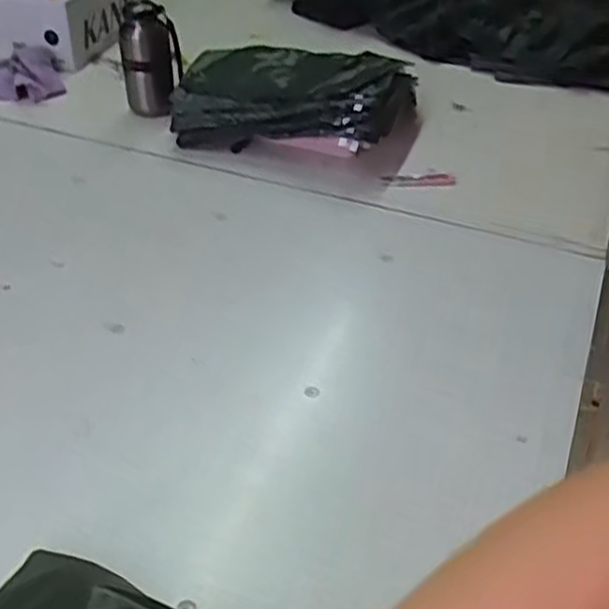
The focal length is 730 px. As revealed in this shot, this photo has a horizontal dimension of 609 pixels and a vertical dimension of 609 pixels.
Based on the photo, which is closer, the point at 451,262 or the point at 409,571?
the point at 409,571

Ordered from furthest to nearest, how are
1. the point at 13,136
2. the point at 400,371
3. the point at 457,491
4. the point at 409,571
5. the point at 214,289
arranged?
the point at 13,136
the point at 214,289
the point at 400,371
the point at 457,491
the point at 409,571

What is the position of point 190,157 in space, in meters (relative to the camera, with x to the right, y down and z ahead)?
(-0.166, -0.214, 1.066)

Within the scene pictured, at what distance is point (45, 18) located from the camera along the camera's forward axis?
1.25 m

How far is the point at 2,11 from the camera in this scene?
1.27 m

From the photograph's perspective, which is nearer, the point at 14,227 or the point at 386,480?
the point at 386,480

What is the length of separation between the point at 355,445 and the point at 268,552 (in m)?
0.13

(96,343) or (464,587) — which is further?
(96,343)

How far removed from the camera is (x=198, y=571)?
1.817 feet

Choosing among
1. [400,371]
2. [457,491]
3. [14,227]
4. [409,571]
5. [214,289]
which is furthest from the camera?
[14,227]

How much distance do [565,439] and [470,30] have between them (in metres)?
0.93

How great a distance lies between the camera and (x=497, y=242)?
90.0 cm

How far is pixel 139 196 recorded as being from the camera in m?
0.98

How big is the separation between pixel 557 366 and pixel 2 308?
584mm

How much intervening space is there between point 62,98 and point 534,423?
0.92 meters

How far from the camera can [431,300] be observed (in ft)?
2.67

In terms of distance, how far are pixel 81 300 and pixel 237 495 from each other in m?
0.32

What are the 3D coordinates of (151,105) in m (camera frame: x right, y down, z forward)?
(-0.236, -0.307, 1.128)

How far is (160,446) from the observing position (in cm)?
64.2

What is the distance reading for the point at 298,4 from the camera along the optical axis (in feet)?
5.35

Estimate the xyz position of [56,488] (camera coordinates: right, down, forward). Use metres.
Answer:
(-0.205, 0.153, 0.599)

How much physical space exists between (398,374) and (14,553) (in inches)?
14.77

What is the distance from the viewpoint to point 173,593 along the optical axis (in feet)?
1.78
